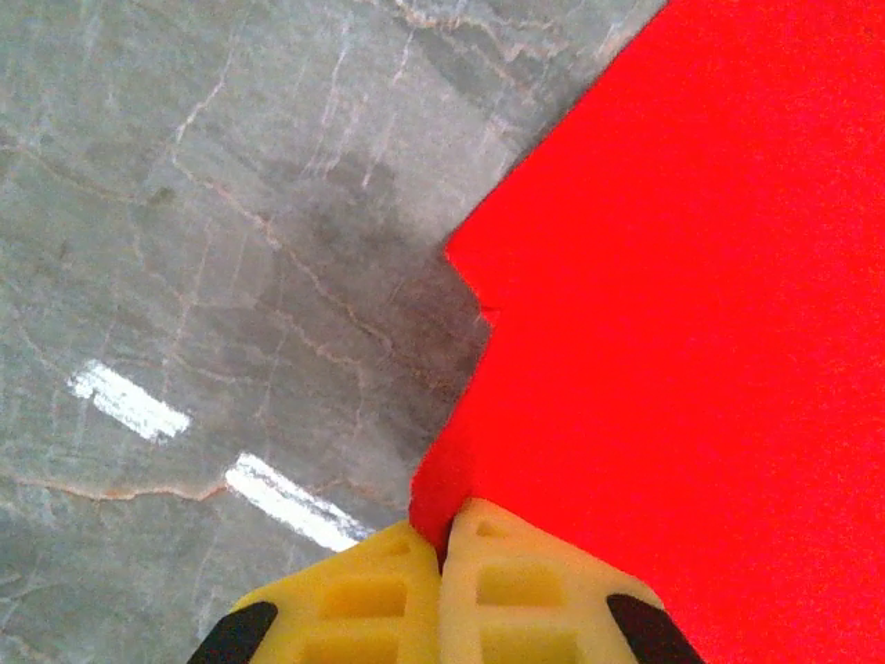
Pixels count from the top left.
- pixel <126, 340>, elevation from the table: 0 millimetres
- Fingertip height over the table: 46 millimetres
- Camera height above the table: 127 millimetres
